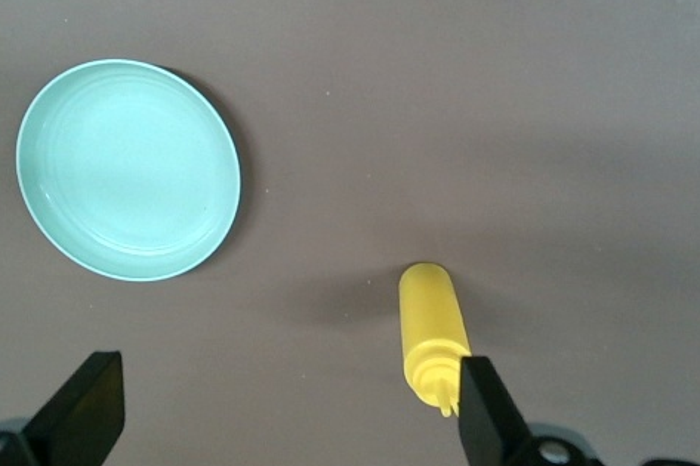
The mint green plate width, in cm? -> Somewhere near 19.8 cm.
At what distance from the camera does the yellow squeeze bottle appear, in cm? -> I'd say 39.6 cm.
